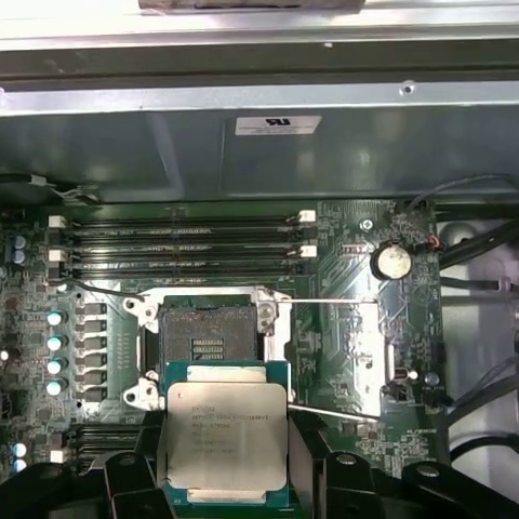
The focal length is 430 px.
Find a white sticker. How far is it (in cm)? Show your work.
Pixel: (298, 124)
Edge pixels: (236, 125), (317, 125)
Apparent span = 317 − 236 = 81 px
True span ≈ 3.0 cm
Distance = focal length × true span ÷ apparent span = 430 × 3.0 ÷ 81 = 15.9 cm
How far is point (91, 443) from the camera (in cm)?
25.4
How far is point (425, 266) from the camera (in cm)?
26.2
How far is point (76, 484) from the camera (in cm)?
10.5
